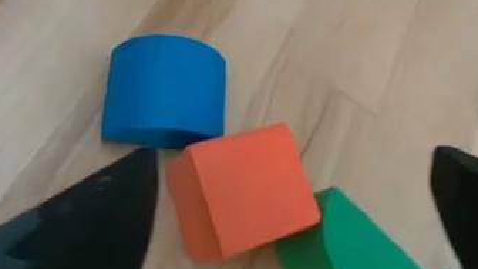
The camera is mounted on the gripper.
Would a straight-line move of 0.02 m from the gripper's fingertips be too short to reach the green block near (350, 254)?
yep
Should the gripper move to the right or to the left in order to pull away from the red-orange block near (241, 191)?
right
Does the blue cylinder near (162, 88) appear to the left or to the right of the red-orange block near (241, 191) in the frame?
left
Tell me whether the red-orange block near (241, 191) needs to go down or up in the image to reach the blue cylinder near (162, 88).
up
